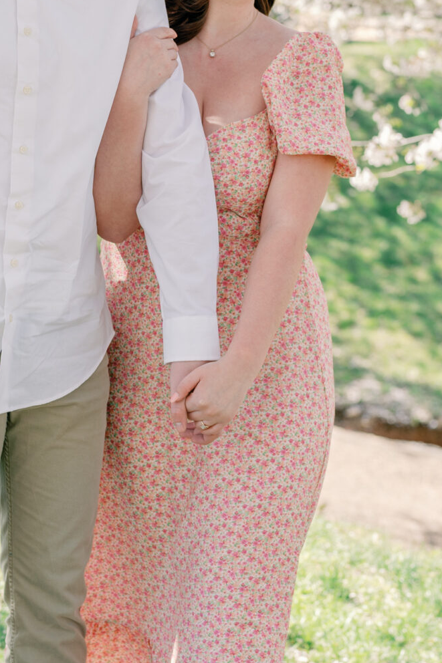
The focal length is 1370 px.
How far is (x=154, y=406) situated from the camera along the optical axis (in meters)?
2.62

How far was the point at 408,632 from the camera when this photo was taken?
12.9ft

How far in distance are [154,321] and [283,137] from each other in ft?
1.38

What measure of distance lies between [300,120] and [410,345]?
21.8 feet

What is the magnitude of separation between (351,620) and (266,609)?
1510 mm

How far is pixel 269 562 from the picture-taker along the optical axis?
252 centimetres

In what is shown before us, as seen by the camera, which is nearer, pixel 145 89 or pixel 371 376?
pixel 145 89

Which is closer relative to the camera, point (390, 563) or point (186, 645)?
point (186, 645)

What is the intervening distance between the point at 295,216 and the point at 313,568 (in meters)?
2.12

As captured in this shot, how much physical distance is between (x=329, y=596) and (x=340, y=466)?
7.01ft

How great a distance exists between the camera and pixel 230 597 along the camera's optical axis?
8.18 ft

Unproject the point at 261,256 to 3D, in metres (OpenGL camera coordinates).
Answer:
(0.07, 0.13, -2.45)

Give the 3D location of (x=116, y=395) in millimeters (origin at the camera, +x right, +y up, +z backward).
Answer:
(-202, -125, -2677)

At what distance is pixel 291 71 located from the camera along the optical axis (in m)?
2.51

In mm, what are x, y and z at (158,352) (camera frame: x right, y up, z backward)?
(-118, -39, -2592)

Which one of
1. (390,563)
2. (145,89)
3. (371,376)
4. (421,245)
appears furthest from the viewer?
(421,245)

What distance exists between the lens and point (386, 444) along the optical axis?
6816mm

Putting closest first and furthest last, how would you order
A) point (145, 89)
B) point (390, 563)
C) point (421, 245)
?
point (145, 89), point (390, 563), point (421, 245)

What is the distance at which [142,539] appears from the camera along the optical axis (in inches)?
106

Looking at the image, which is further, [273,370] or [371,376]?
[371,376]

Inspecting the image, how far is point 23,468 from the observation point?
8.18 feet

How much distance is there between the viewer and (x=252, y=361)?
7.89ft

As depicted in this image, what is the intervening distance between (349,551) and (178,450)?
2126 mm
